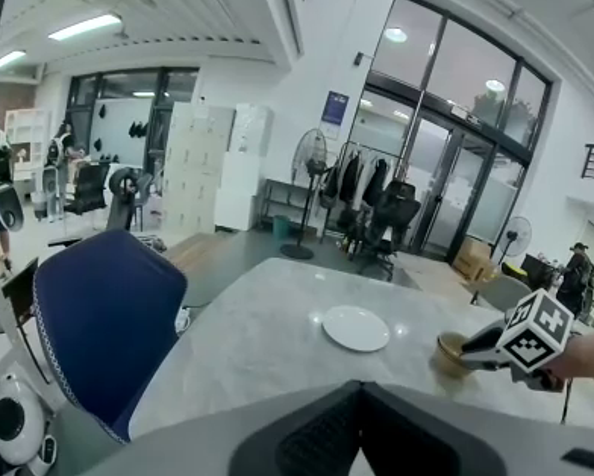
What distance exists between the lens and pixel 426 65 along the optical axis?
299.3 cm

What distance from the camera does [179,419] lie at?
242mm

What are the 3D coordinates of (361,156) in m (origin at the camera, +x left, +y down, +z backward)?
(-0.865, -1.171, -3.124)

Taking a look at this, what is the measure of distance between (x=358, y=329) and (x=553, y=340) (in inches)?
14.66

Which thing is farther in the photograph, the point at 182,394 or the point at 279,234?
the point at 279,234

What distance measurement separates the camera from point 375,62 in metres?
3.11

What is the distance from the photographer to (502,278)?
3.738 ft

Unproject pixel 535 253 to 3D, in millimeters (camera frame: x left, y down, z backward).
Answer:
(-4711, 138, -3038)

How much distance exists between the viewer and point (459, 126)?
10.335ft

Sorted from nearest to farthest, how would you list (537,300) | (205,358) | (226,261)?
(537,300) → (205,358) → (226,261)

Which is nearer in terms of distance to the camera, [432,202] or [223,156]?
[223,156]

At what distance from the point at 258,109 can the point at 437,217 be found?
10.950ft

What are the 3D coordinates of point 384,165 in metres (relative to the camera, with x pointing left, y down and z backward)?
(-1.202, -1.070, -3.106)

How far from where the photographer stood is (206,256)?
254.6 centimetres

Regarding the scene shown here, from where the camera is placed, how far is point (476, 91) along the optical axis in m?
2.94

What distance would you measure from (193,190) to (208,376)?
11.007 feet

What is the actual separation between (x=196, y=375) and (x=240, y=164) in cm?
303.6

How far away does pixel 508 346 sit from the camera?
7.75 inches

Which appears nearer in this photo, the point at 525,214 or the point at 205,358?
the point at 205,358

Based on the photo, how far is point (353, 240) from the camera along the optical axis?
3.11 m

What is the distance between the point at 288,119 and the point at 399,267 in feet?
8.84

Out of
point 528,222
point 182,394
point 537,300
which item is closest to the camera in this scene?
point 537,300

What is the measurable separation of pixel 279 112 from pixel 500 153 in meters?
3.89
